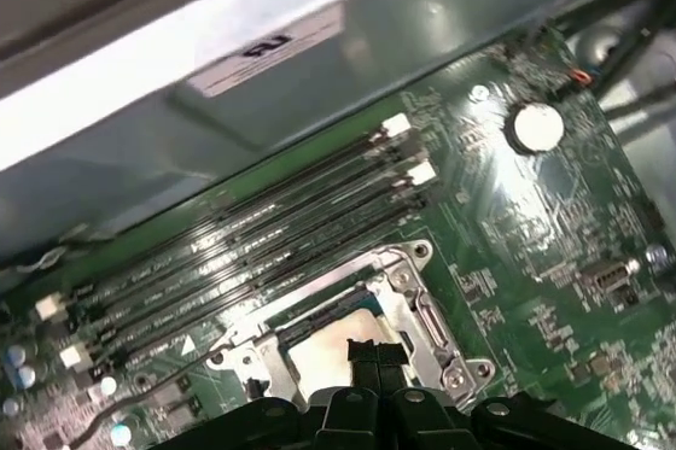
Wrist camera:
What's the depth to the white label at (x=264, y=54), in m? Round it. 0.09
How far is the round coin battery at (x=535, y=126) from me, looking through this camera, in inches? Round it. 8
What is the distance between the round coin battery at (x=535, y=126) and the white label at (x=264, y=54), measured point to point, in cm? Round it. 14
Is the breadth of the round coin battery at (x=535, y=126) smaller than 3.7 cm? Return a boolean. true
